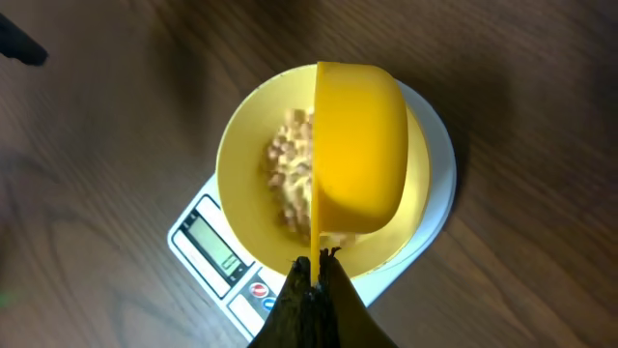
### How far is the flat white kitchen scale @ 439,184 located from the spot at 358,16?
Around 153 millimeters.

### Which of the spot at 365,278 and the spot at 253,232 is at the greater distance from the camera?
The spot at 365,278 is more distant.

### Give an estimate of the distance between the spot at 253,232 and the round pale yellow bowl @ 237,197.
Just about 23 millimeters.

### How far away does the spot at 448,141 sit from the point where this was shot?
Somewhere near 199 millimeters.

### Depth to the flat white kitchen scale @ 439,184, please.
Close to 197 millimeters.

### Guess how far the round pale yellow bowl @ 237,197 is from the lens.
Close to 192 millimeters.

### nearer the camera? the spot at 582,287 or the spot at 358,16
The spot at 582,287, it seems.

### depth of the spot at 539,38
Close to 225 millimeters.

